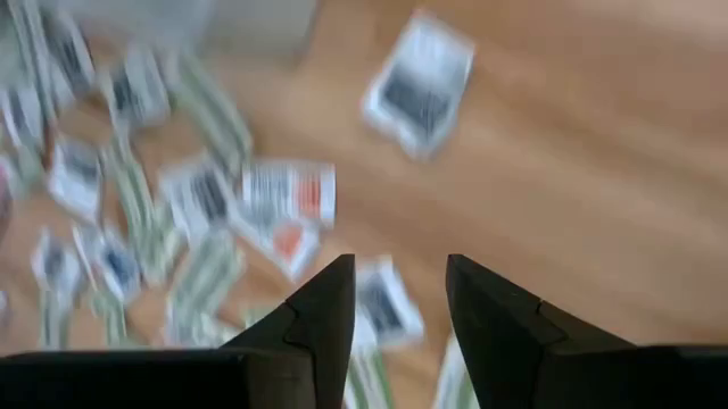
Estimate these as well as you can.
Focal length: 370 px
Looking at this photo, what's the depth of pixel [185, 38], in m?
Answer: 0.234m.
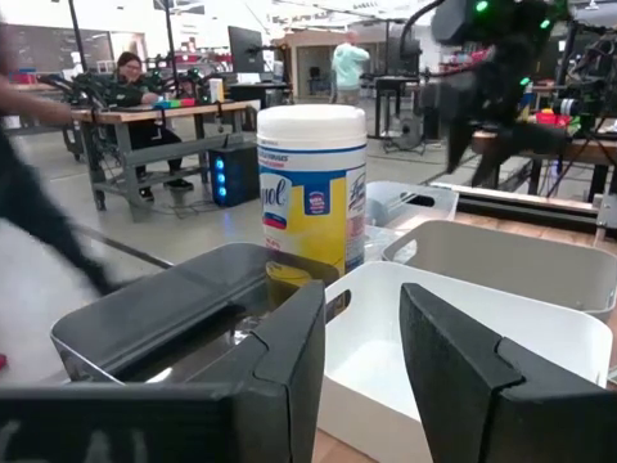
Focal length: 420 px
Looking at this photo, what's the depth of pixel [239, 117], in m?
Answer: 3.661m.
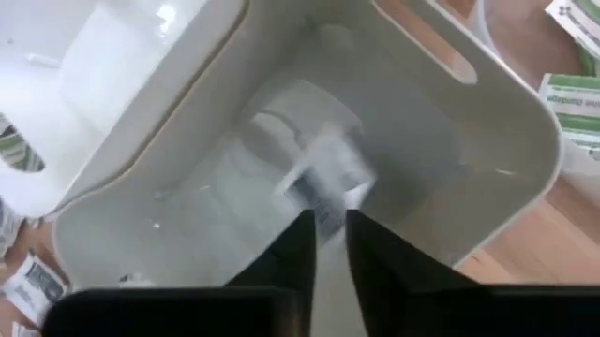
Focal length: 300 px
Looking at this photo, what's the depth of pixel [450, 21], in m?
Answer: 0.104m.
